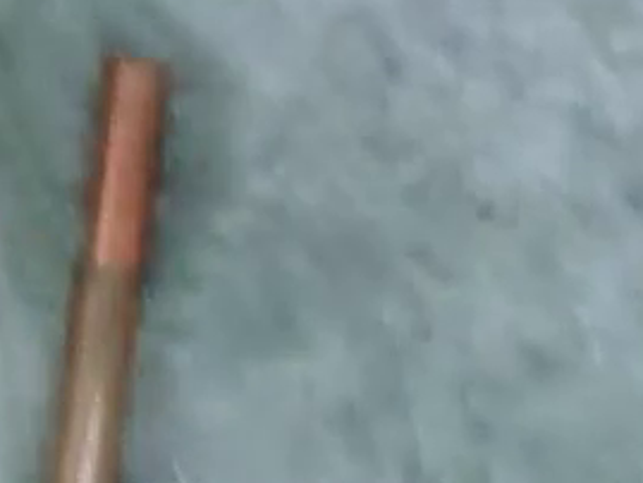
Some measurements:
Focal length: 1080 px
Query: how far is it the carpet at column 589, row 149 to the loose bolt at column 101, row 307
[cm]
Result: About 7.0 centimetres, straight-line.
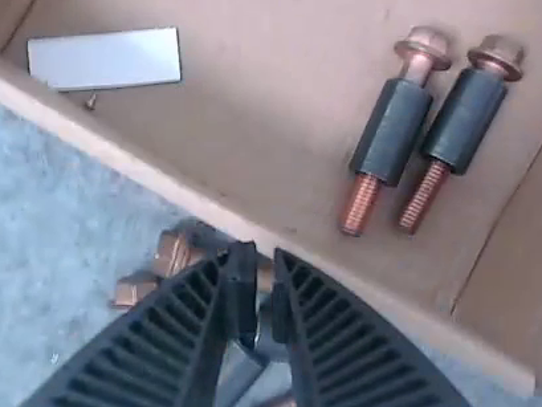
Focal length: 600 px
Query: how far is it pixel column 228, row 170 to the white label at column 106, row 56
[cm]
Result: About 5.7 centimetres, straight-line.
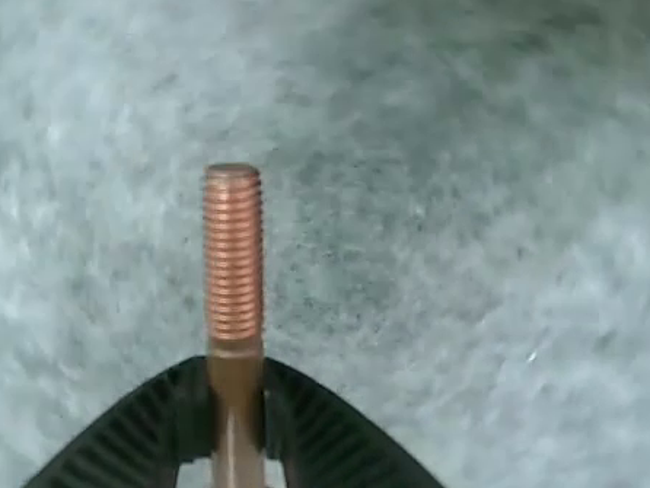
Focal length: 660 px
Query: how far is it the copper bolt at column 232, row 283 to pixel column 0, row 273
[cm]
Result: About 8.2 centimetres, straight-line.
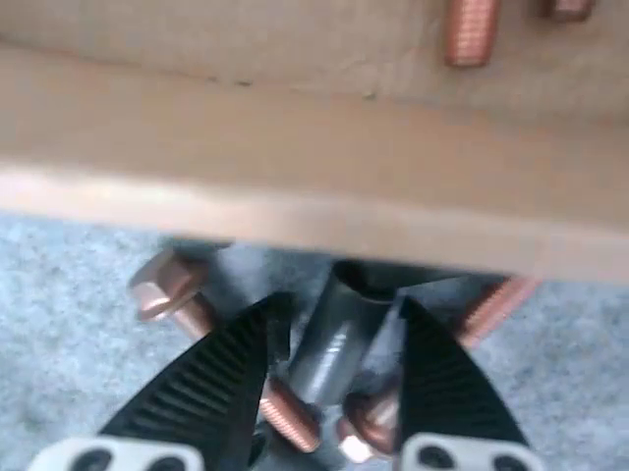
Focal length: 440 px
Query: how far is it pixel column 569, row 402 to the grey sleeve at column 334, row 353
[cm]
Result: About 7.6 centimetres, straight-line.
